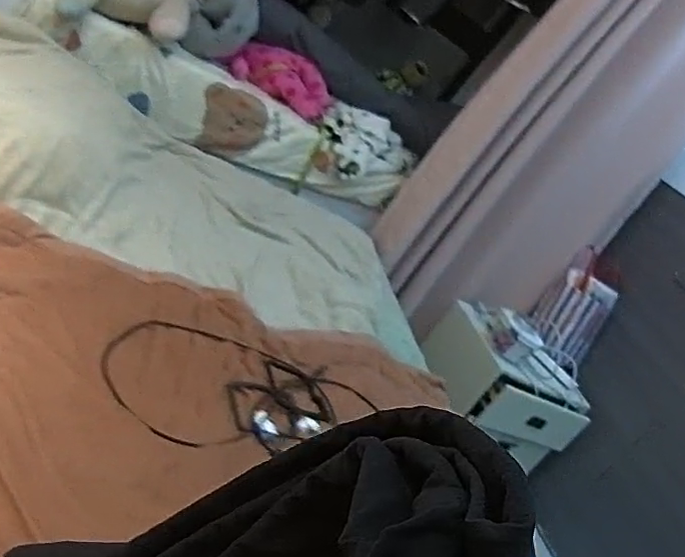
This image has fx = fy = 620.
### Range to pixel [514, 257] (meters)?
About 1.75 metres

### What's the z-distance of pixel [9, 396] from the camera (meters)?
About 0.57 metres

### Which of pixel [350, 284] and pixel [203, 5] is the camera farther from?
Pixel [203, 5]

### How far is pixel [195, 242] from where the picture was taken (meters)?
About 1.08 metres

